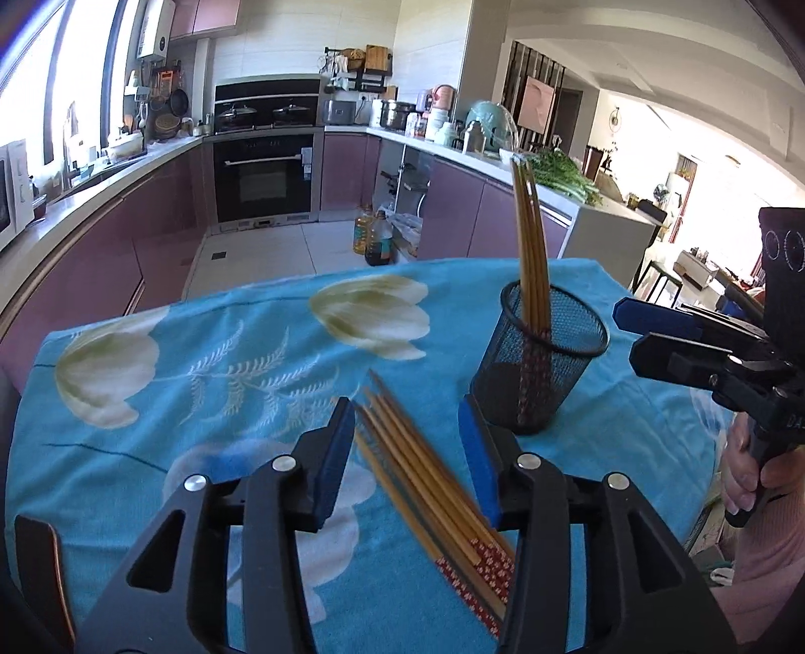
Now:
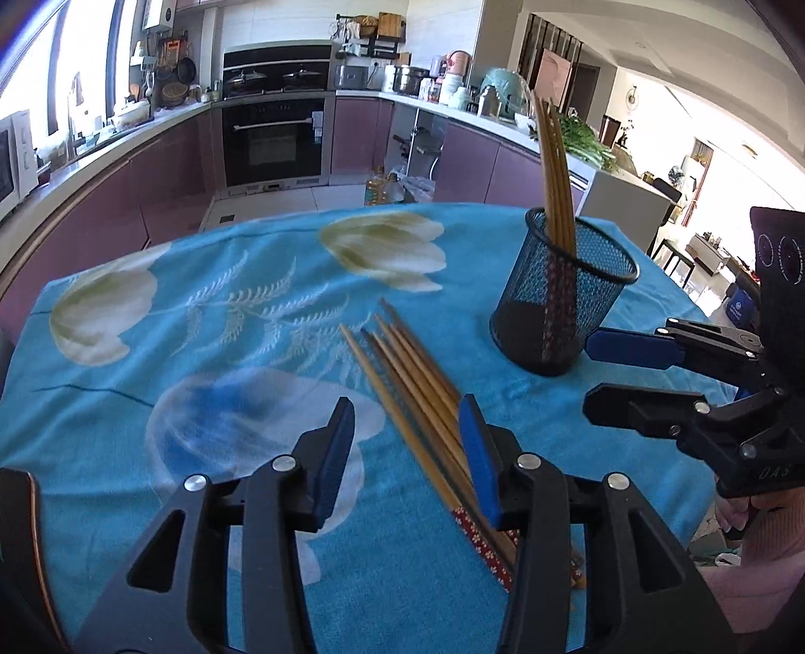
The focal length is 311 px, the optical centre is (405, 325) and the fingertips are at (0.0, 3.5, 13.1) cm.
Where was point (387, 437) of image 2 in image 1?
[377, 501]
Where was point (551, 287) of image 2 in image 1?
[526, 356]
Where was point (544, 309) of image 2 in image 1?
[519, 377]
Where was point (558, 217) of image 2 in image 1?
[533, 288]
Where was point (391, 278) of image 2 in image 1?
[378, 348]
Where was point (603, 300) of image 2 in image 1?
[572, 372]
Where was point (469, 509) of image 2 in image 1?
[450, 559]
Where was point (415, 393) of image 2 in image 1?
[402, 461]
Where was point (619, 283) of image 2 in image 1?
[587, 357]
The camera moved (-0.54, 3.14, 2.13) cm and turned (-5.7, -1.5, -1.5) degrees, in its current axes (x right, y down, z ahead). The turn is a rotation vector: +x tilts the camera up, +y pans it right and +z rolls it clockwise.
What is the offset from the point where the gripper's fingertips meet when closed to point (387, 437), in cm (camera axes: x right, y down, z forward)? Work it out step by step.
Same point in image 1: (377, 501)
Lens distortion: too large to triangulate
Depth: about 16.5 cm
Right of the camera: about -1.0 cm
Down from the camera: about 6.3 cm
Offset = (right, down, depth) - fingertips = (-1.0, 6.3, 16.5) - (0.0, 3.5, 13.1) = (-1.0, 2.8, 3.4) cm
Would closing now pinch that exact spot? no
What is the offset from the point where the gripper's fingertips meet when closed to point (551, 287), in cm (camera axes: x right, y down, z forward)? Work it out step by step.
Same point in image 1: (526, 356)
Lens distortion: too large to triangulate
Depth: about 17.9 cm
Right of the camera: about 9.2 cm
Down from the camera: about -2.4 cm
Offset = (right, down, depth) - fingertips = (9.2, -2.4, 17.9) - (0.0, 3.5, 13.1) = (9.2, -5.9, 4.8) cm
Would closing now pinch that exact spot? no
